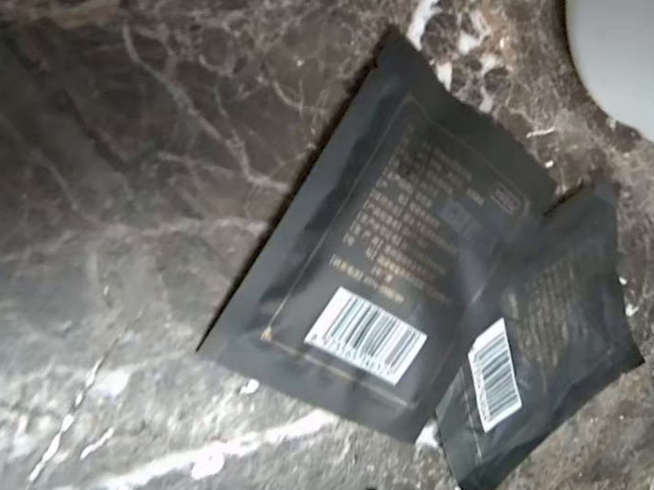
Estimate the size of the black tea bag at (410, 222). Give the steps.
Real size ≈ 8.9 cm
Edge pixels: (303, 399), (478, 112)
Apparent size = √((478 - 303)² + (399 - 112)²) = 336 px
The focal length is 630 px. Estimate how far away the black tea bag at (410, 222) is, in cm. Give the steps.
Depth = focal length × real size / apparent size = 630 × 8.9 / 336 = 16.7 cm
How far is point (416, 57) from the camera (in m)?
0.165
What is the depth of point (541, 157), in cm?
20.3
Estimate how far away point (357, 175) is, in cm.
16.2
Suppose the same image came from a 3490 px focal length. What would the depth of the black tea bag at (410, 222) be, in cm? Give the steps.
Depth = focal length × real size / apparent size = 3490 × 8.9 / 336 = 92.4 cm
